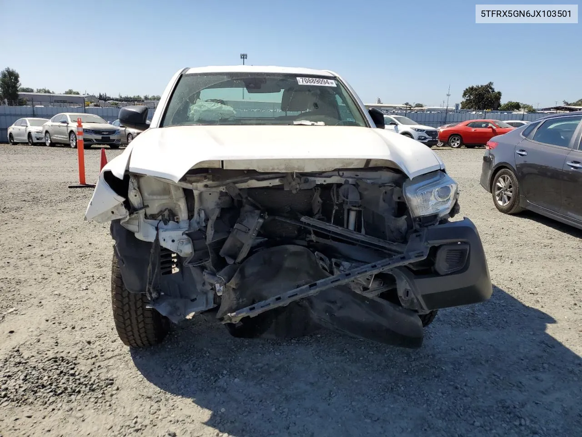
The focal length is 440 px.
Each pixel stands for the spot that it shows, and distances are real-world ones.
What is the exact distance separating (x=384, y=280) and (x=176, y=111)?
6.94 feet

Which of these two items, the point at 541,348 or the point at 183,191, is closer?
the point at 183,191

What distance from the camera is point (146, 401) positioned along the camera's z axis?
7.91ft

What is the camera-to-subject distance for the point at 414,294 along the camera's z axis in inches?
95.1

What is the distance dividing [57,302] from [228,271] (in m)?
1.86

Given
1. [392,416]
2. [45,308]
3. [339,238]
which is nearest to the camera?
[392,416]

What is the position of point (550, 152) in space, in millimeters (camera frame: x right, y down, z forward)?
(3329, -842, 5668)

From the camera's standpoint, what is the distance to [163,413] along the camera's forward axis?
2.32m

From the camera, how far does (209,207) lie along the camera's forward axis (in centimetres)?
259

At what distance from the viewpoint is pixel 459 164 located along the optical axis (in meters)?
13.4

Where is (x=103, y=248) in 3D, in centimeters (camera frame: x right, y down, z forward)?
(-208, 34, 492)

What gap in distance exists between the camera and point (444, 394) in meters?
2.51

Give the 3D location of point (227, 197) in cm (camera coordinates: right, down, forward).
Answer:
(-38, -13, 262)

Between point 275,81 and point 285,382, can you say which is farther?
point 275,81

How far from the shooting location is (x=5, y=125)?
72.8 ft

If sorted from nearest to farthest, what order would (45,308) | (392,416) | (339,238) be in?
(392,416)
(339,238)
(45,308)

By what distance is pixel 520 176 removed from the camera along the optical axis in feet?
20.3

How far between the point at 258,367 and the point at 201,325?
716 millimetres

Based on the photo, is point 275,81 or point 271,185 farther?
point 275,81

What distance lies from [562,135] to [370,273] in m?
4.73

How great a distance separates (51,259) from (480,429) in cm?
415

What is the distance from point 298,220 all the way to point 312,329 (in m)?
0.75

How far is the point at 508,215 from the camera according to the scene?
6.55m
